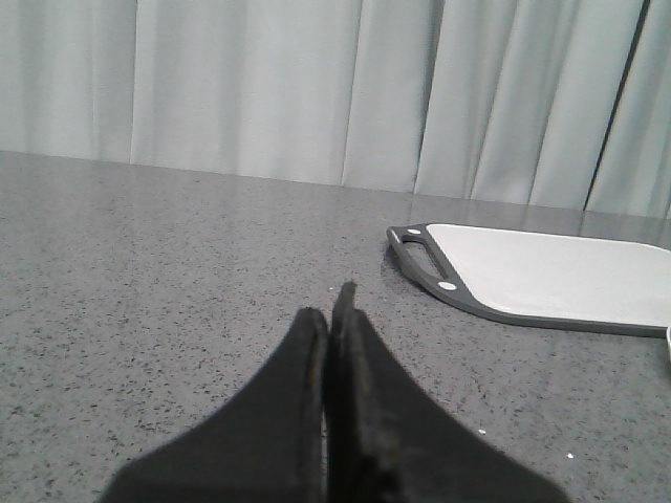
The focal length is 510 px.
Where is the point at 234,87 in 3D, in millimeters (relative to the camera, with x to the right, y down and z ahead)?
(-147, -203, 742)

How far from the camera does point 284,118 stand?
0.761 m

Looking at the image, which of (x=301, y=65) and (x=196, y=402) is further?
(x=301, y=65)

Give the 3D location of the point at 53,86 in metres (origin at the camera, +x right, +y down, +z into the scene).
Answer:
(-0.396, -0.199, 0.727)

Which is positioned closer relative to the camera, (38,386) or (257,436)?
(257,436)

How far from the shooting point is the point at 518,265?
51.2cm

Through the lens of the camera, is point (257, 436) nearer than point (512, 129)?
Yes

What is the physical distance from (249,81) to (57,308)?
0.482 metres

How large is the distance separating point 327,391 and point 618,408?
0.265 metres

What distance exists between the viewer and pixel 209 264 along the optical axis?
1.449ft

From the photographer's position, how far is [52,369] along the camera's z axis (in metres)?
0.281

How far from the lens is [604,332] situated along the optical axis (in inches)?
15.74

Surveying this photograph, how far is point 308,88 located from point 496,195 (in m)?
0.340

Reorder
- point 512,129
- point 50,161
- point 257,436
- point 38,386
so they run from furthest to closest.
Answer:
1. point 512,129
2. point 50,161
3. point 38,386
4. point 257,436

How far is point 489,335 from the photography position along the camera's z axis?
1.226 feet

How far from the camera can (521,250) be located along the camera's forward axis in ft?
1.836

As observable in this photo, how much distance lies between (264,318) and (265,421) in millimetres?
295

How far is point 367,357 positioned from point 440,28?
0.711 m

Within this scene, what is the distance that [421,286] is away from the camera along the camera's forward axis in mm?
446

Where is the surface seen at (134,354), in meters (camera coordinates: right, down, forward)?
(-0.118, 0.074, 0.302)

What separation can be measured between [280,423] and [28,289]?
35.8cm

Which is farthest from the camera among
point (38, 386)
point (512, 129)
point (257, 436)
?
point (512, 129)

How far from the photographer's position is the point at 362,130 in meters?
0.770
